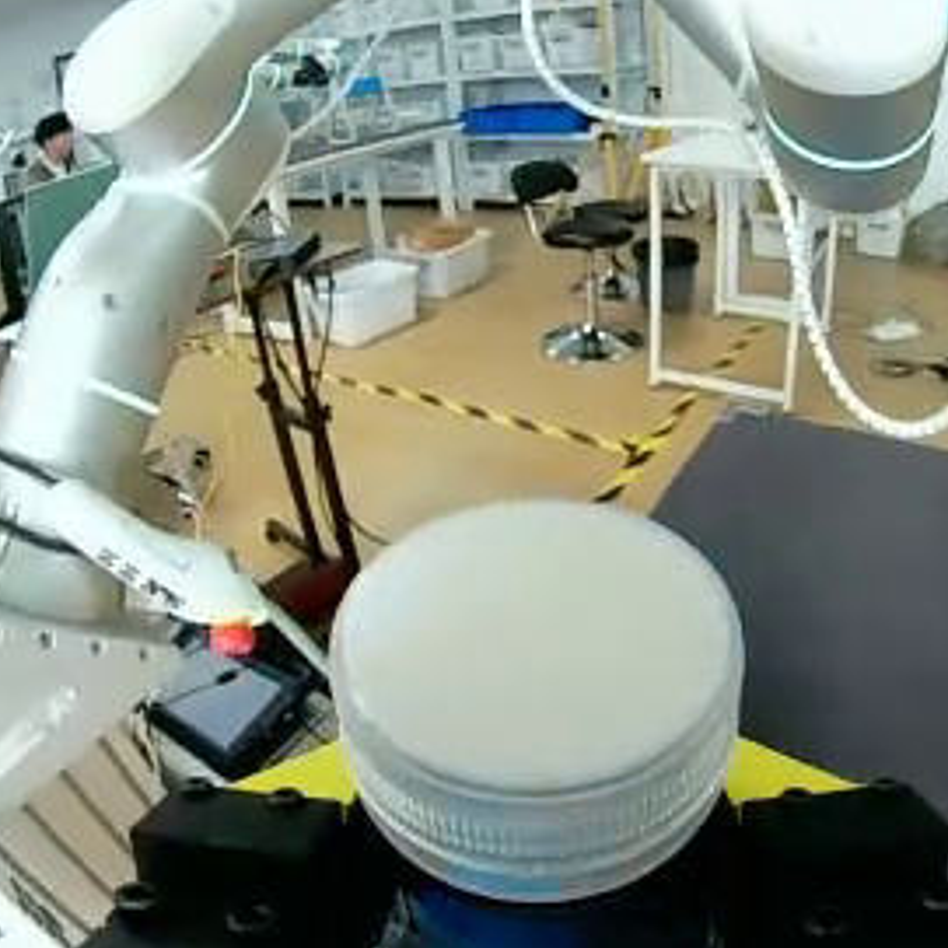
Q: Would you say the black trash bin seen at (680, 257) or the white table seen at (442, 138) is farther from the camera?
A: the white table
